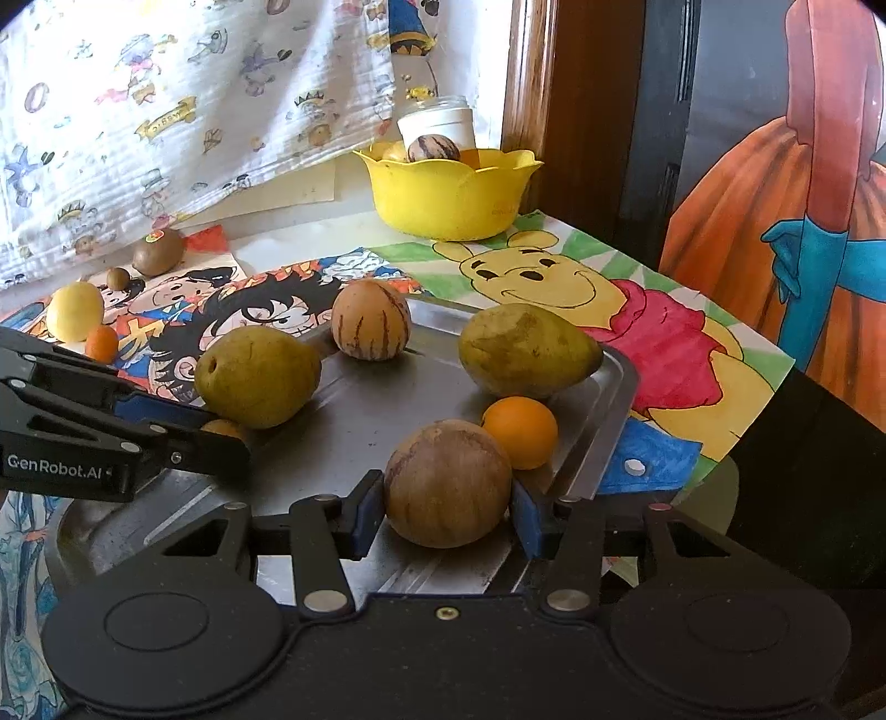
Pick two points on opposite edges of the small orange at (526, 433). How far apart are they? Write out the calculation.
True size ≈ 3.4 cm
Edge pixels: (501, 399), (548, 462)
Size in pixels = √((548 - 501)² + (462 - 399)²) = 79 px
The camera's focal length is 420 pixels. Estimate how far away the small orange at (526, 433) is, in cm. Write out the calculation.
Depth = focal length · true size / size in pixels = 420 · 3.4 / 79 = 18.1 cm
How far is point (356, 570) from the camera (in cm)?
14.5
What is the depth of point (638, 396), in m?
0.250
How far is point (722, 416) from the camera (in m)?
0.237
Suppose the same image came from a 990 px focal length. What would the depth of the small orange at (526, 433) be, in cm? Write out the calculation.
Depth = focal length · true size / size in pixels = 990 · 3.4 / 79 = 42.6 cm
